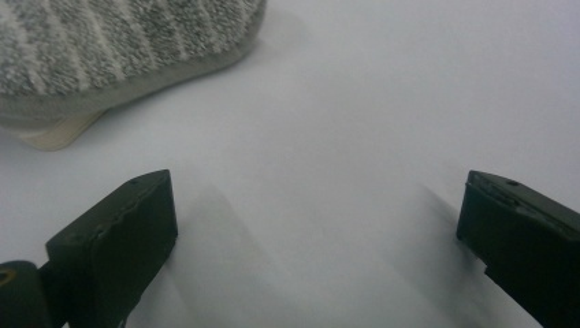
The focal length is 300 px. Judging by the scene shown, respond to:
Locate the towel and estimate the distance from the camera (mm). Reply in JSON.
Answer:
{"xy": [116, 47], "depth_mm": 104}

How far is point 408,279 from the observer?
0.09 m

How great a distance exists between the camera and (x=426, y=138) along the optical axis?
0.376ft

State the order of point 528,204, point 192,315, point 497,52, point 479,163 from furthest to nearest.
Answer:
point 497,52 > point 479,163 > point 192,315 > point 528,204

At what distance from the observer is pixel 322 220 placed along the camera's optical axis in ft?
0.33

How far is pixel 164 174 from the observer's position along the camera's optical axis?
0.263ft

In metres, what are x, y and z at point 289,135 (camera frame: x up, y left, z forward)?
(0.011, 0.000, 0.115)

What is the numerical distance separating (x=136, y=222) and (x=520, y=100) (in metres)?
0.15

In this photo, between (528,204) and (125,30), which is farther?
(125,30)

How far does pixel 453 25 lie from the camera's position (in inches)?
5.61

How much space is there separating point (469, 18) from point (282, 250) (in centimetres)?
14.3

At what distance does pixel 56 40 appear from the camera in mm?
96

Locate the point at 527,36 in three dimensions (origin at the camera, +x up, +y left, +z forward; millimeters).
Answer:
(60, -112, 139)

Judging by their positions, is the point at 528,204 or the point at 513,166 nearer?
the point at 528,204

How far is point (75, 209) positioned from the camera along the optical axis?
0.10 m

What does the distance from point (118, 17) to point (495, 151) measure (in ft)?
0.48

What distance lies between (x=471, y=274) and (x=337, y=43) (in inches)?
4.18

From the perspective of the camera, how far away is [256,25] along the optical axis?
0.13 metres
